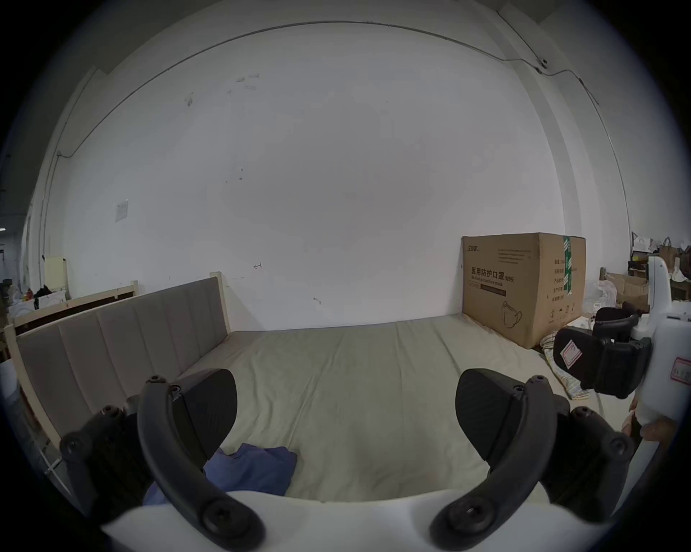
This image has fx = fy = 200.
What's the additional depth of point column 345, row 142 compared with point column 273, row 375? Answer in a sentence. The front-to-back separation from point column 273, row 375 back to point column 345, row 142 is 0.375 meters.
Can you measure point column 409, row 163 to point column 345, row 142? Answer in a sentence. The segment joining point column 409, row 163 and point column 345, row 142 has a length of 0.400 meters.
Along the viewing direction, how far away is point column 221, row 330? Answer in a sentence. Relative to the camera, point column 221, row 330 sits at a depth of 1.011 meters.
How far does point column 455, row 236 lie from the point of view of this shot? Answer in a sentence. In this image, the depth of point column 455, row 236 is roughly 1.150 meters.
